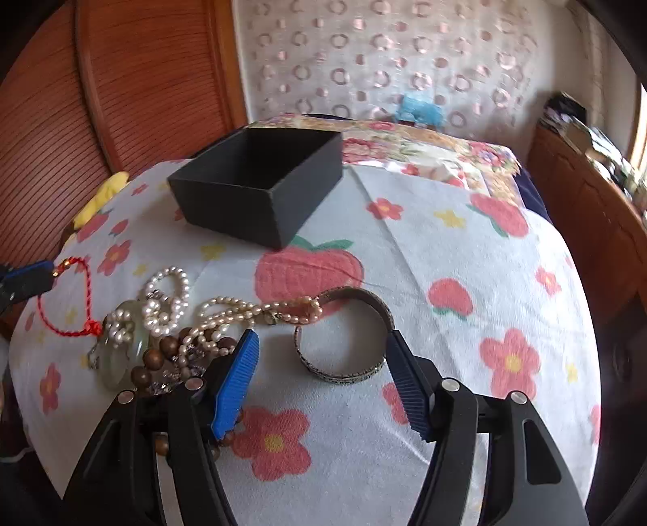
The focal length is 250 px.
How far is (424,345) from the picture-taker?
13.8cm

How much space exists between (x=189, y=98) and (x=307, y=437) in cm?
127.9

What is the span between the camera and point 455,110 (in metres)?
1.39

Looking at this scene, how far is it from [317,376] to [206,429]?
81 mm

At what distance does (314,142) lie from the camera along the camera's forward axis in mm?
236

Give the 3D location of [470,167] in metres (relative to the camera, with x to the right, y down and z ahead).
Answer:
(0.636, -0.452, 0.863)

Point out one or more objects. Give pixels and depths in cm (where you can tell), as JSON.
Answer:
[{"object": "pearl strand", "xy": [259, 310]}, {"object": "strawberry-print cloth", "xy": [465, 259], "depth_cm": 17.9}, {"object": "open black box", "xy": [259, 190], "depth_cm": 15.3}, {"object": "pale green disc", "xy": [121, 360], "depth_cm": 13.4}, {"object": "silver cuff bangle", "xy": [344, 344]}]

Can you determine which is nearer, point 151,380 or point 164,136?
point 151,380

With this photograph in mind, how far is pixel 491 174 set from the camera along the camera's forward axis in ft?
2.71

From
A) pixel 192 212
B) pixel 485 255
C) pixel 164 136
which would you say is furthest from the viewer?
pixel 164 136

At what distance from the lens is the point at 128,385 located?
10.6 centimetres

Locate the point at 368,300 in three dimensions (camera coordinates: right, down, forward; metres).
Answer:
(0.029, 0.017, 0.158)

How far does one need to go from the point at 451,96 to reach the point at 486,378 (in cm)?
202.6

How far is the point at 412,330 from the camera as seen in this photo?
0.14 m

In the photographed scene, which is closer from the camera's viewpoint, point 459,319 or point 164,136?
point 459,319

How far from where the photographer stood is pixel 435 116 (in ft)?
4.71

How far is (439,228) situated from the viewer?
0.20 metres

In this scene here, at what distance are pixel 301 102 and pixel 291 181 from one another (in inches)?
82.95
